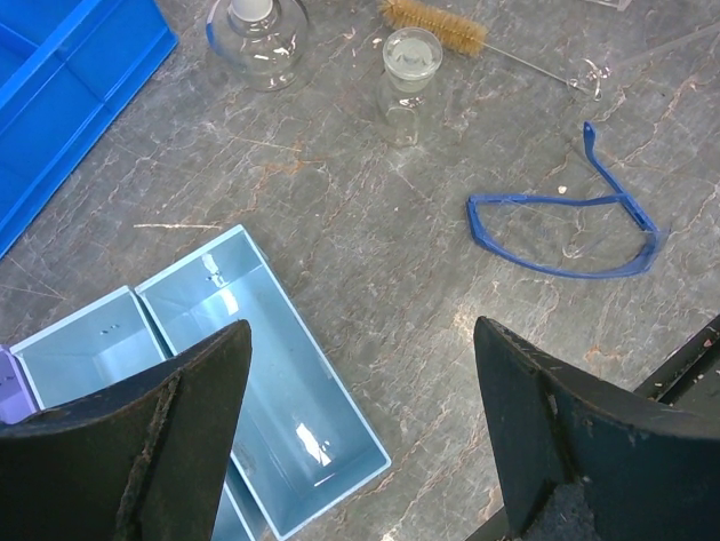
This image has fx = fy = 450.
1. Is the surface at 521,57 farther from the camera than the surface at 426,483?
Yes.
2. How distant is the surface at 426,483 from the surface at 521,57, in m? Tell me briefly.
They're about 0.355 meters apart.
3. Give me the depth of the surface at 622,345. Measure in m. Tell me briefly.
The depth is 0.332 meters.
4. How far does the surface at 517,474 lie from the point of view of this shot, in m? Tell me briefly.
Roughly 0.107 meters from the viewpoint.
